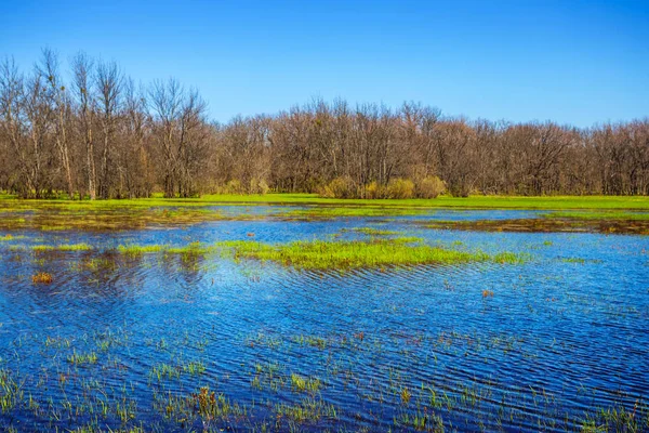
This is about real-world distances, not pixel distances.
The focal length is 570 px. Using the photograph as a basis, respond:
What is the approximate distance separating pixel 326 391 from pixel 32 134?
80713 millimetres

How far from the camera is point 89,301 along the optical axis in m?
16.0

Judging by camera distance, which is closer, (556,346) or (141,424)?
(141,424)

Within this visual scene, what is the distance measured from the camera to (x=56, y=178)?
74.5 metres

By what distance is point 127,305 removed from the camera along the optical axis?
611 inches

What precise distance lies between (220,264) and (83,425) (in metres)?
14.6

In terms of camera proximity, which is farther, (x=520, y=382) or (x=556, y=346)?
(x=556, y=346)

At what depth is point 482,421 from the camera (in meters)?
8.27

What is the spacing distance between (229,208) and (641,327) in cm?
5288

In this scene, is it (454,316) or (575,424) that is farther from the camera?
(454,316)

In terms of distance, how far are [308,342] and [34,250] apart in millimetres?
19262

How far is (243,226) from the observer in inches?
1567

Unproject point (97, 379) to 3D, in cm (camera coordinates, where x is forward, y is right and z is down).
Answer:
(991, -395, 284)

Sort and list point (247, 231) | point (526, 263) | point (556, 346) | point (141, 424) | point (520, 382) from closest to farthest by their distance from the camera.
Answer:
point (141, 424), point (520, 382), point (556, 346), point (526, 263), point (247, 231)

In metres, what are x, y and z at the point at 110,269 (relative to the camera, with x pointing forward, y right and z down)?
(21.50, -8.08, 1.98)

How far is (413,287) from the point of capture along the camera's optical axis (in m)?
18.1

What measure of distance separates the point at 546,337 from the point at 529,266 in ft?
33.3

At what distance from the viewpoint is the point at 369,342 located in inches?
479

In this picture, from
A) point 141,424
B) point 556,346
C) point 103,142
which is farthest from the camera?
point 103,142

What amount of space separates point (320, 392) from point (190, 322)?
552cm

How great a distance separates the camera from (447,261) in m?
23.5

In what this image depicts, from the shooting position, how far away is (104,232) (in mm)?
35219

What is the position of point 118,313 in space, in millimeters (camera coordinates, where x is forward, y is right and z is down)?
(14656, -5312, 2495)
